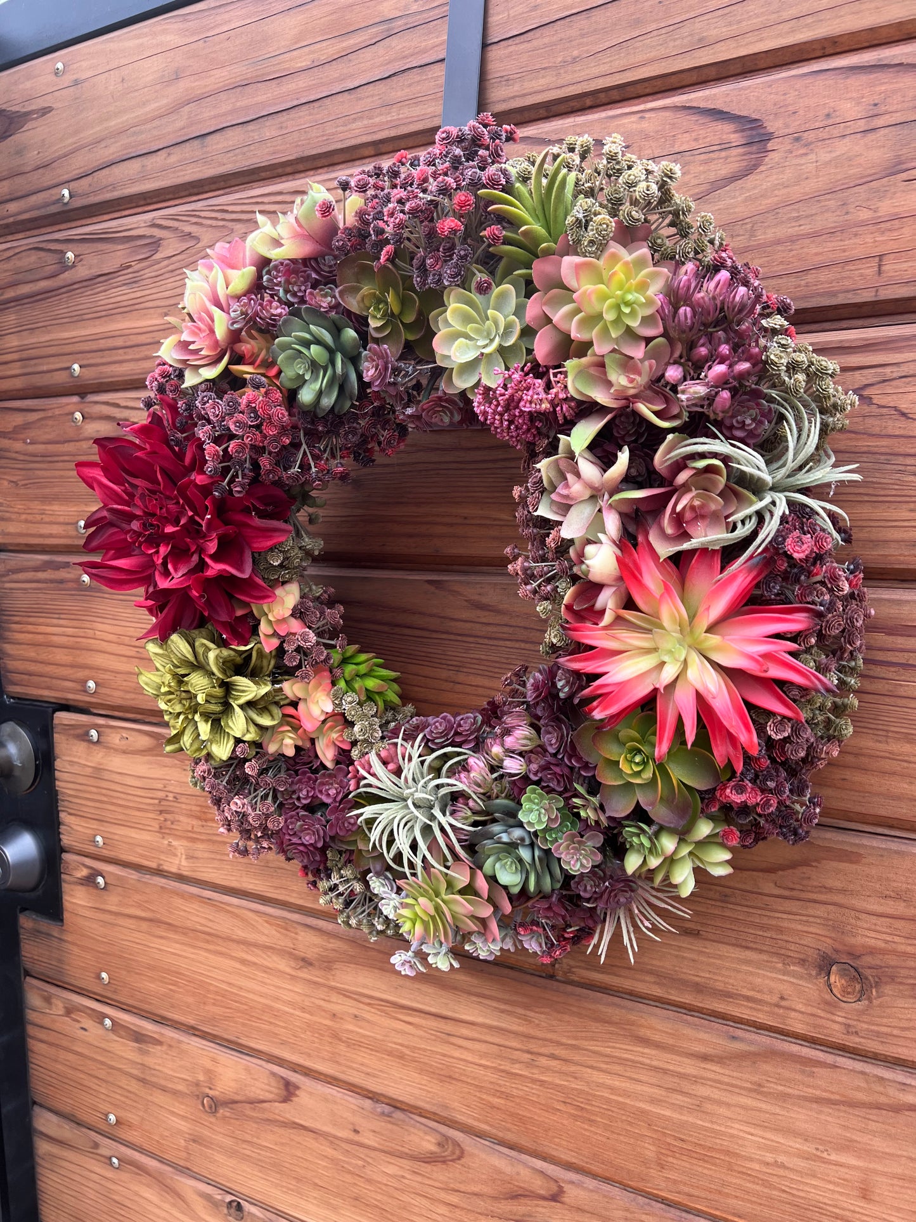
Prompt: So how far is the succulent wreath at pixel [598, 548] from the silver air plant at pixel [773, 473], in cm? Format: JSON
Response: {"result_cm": 12.4}

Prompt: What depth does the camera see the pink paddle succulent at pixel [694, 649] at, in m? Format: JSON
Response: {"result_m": 0.706}

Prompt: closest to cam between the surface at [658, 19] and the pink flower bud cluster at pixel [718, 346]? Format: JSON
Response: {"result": "pink flower bud cluster at pixel [718, 346]"}

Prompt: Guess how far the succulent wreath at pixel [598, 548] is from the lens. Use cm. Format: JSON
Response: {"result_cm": 71.4}

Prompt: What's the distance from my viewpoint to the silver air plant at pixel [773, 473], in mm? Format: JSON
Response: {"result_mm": 721}

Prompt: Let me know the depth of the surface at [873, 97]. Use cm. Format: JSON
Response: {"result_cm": 77.2}

